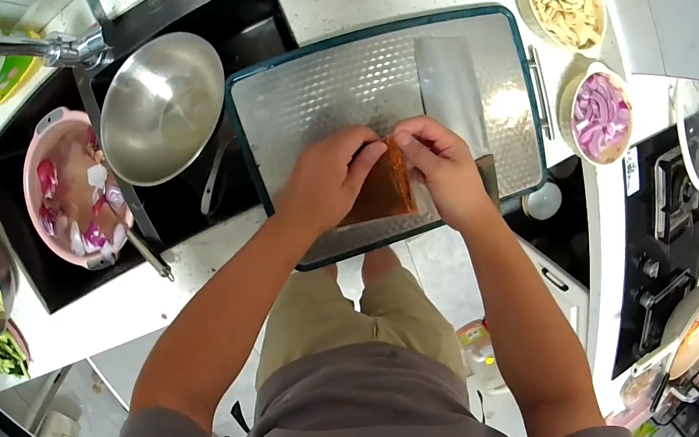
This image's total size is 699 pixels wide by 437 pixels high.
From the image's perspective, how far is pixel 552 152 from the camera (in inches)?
19.96

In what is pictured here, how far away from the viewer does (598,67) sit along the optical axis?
1.343 ft

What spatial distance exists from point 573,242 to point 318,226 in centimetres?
120.6

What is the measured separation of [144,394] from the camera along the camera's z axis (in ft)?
0.78

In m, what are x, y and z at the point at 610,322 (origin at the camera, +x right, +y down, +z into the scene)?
(0.644, 0.252, 0.661)

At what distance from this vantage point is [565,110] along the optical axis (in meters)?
0.46

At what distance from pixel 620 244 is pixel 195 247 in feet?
2.70

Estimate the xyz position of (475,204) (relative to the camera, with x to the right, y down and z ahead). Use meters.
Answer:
(0.124, -0.015, 0.331)

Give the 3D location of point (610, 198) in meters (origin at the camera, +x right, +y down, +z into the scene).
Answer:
(0.512, -0.044, 0.548)

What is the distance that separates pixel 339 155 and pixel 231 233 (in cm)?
22.9

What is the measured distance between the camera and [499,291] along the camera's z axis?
12.94 inches

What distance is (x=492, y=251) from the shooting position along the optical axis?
33.0cm

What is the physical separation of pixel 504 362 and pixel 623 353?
109.9cm

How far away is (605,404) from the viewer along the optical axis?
796 mm

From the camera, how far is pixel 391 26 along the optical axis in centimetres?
40.5

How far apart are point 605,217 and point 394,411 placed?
57.6 cm

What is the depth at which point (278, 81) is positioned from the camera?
42.0 cm
